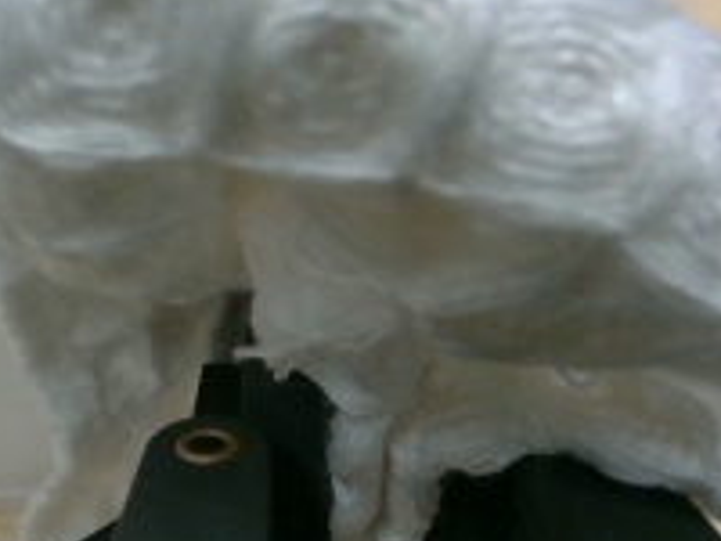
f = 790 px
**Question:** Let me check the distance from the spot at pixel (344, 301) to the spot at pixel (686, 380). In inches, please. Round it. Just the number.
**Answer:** 1

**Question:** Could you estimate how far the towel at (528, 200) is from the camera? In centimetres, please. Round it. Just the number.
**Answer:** 6

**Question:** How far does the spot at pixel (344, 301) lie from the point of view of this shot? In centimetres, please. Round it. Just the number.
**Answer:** 7

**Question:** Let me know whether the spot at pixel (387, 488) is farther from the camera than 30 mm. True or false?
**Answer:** True

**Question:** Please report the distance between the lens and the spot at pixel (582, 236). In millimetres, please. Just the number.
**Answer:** 57

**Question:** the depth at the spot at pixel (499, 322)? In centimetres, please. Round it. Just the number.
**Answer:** 6

